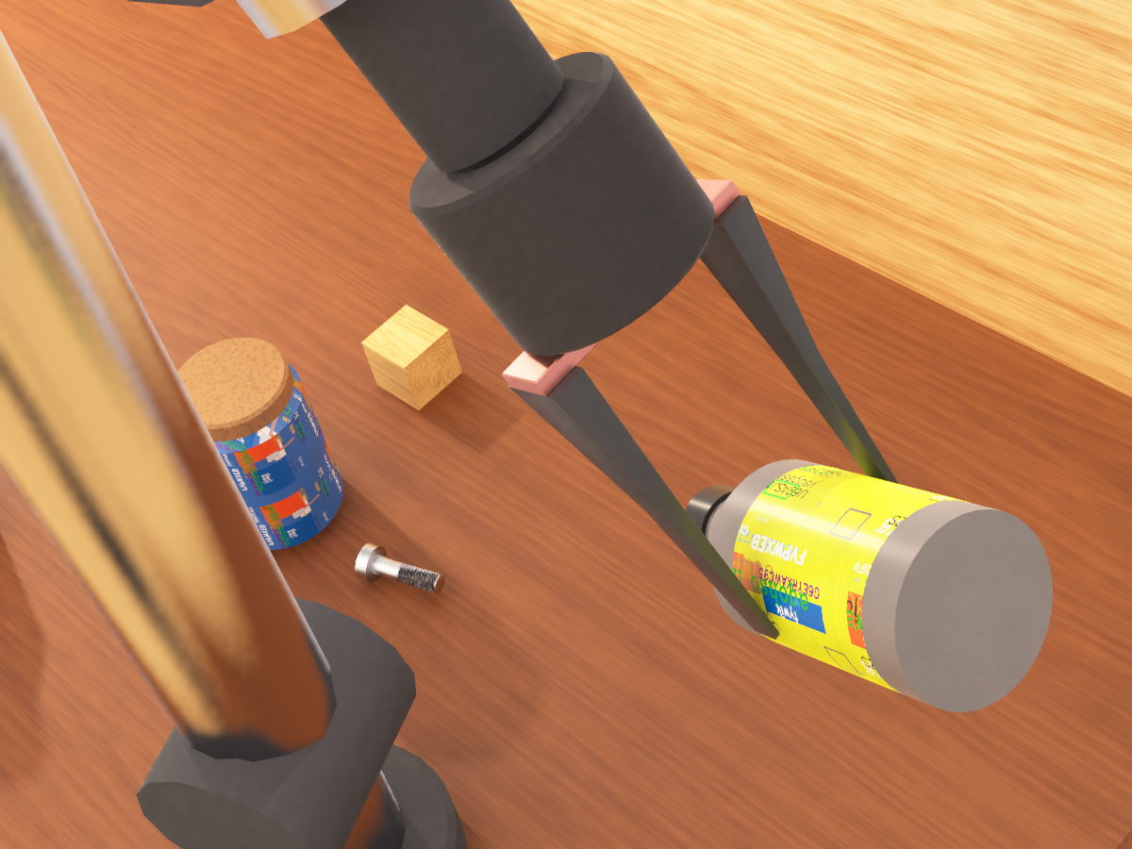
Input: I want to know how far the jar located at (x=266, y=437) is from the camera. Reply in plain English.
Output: The distance between the lens and the jar located at (x=266, y=437) is 104.0 centimetres.
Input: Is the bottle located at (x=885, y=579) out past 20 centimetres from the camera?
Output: Yes.
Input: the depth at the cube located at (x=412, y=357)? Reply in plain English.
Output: As far as I can tell, the cube located at (x=412, y=357) is 114.8 centimetres from the camera.
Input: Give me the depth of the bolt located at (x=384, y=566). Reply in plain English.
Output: The distance between the lens and the bolt located at (x=384, y=566) is 107.1 centimetres.
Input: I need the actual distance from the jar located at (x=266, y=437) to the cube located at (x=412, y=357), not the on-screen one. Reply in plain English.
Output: The distance of the jar located at (x=266, y=437) from the cube located at (x=412, y=357) is about 14.1 centimetres.
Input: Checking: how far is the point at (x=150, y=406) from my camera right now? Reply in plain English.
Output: In this image, the depth of the point at (x=150, y=406) is roughly 65.9 centimetres.
